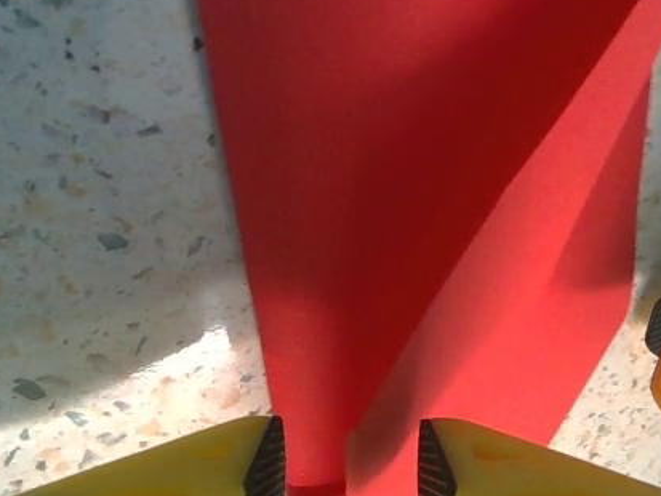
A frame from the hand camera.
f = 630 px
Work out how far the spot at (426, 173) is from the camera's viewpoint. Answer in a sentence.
Its depth is about 4.4 inches.
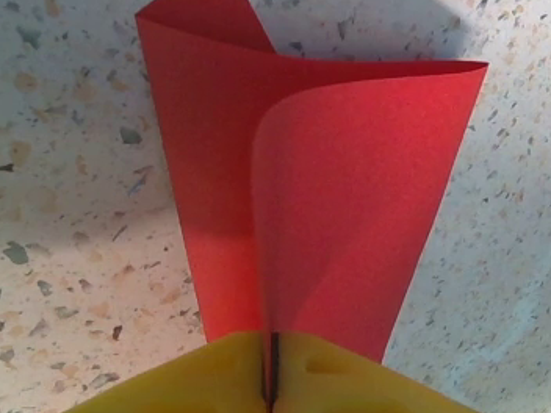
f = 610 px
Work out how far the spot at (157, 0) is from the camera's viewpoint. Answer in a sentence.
Its depth is about 3.5 inches.
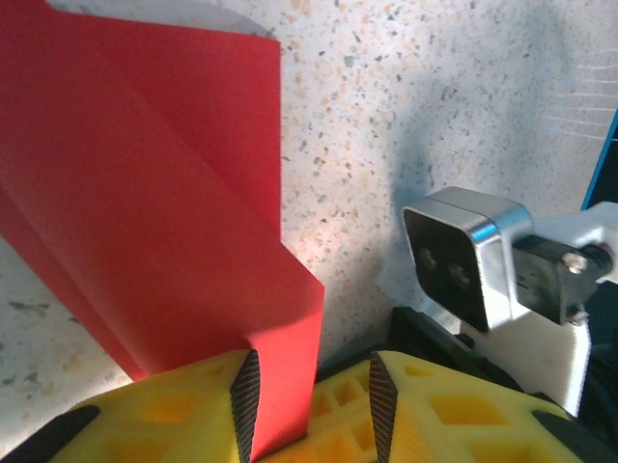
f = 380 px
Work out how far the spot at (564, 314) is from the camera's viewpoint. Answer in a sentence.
Its depth is about 4.3 inches.
